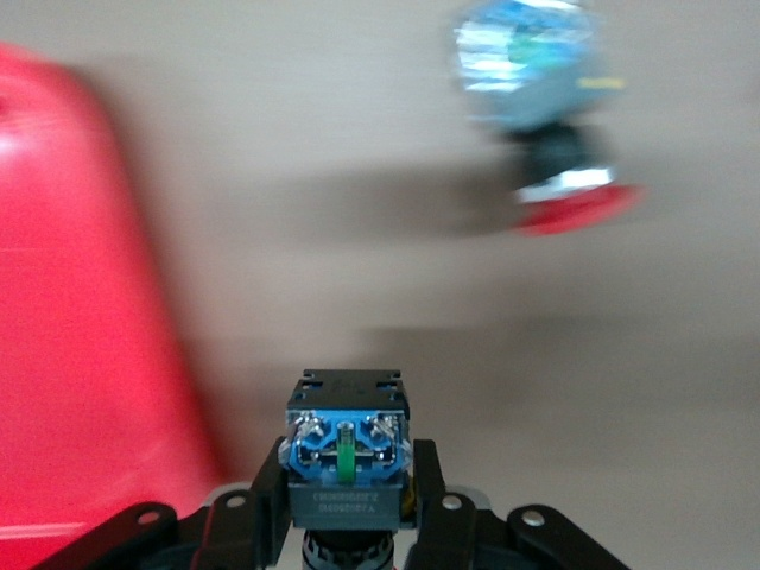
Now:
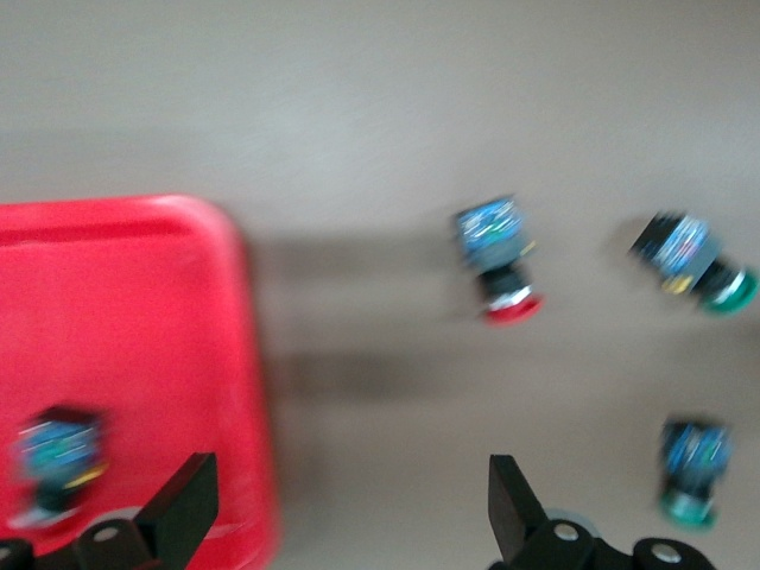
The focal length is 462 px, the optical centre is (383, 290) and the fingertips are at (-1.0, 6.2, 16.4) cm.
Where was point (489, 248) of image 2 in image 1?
[523, 89]
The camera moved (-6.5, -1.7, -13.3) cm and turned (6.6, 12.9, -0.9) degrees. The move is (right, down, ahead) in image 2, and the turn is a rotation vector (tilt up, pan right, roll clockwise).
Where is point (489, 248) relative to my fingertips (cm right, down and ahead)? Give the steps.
In image 1: (523, 89)
Lens distortion: small
Corrected for the turn = (523, 89) rotated by (-6.6, -12.9, 0.9) degrees = (414, 158)
Disparity in y = 158 - 248 = -90 px
Pixels from centre = 158 - 290 = -132 px
Depth = (focal length × move down - pixels from centre × move ahead) / disparity = (462 × (-1.7) - (-132) × (-13.3)) / (-90) = (-785.4 - 1755.6) / (-90) = -2541 / (-90) = 28.2 cm
Right of the camera = (x - centre x) × depth / focal length = (489 - 383) × 28.2 / 462 = 6.5 cm
Down from the camera = (y - centre y) × depth / focal length = (248 - 290) × 28.2 / 462 = -2.6 cm
From the fingertips = (right, down, depth) - fingertips = (6.5, -2.6, 28.2) - (-1.0, 6.2, 16.4) = (7.5, -8.8, 11.8) cm
Between the fingers? no
